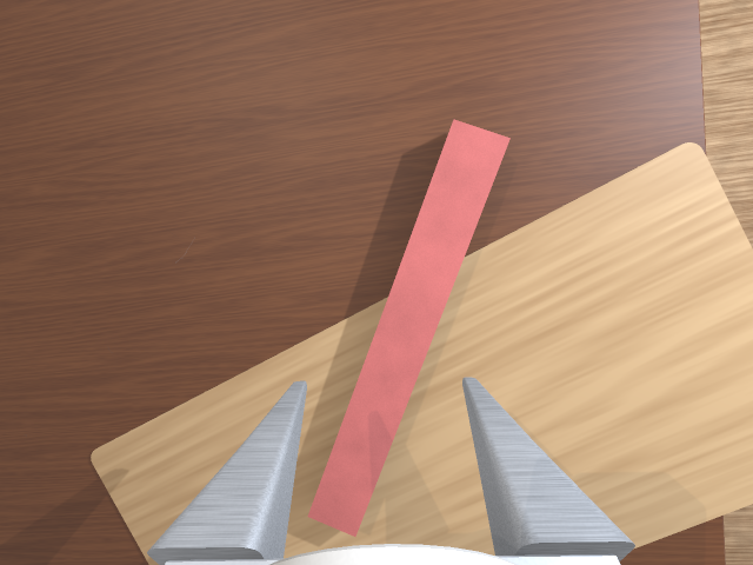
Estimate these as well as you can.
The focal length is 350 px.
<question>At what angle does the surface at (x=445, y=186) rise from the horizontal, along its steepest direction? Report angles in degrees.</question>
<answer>0</answer>
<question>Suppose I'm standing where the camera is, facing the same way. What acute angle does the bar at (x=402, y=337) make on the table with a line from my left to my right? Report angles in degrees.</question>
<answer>70</answer>
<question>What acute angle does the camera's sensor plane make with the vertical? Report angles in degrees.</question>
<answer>83</answer>
